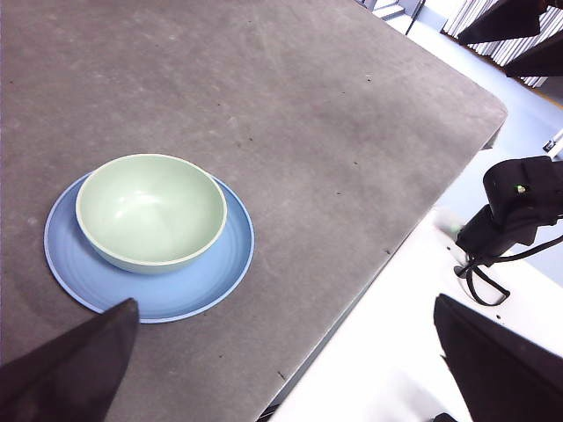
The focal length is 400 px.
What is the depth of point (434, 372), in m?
0.437
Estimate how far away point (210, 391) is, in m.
0.353
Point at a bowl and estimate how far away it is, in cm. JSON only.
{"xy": [151, 210], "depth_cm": 44.4}
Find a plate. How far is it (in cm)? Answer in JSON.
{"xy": [177, 294], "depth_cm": 39.6}
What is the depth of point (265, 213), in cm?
49.9
